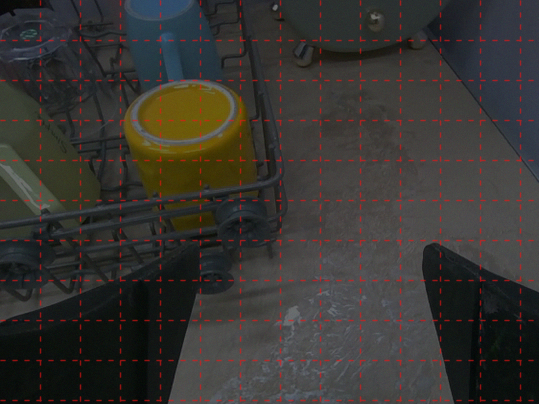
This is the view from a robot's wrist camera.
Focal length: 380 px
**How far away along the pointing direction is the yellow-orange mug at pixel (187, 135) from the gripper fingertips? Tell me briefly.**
10.5 centimeters ahead.

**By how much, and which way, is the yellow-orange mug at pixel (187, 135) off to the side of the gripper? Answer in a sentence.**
My estimate is 7.8 centimeters left.

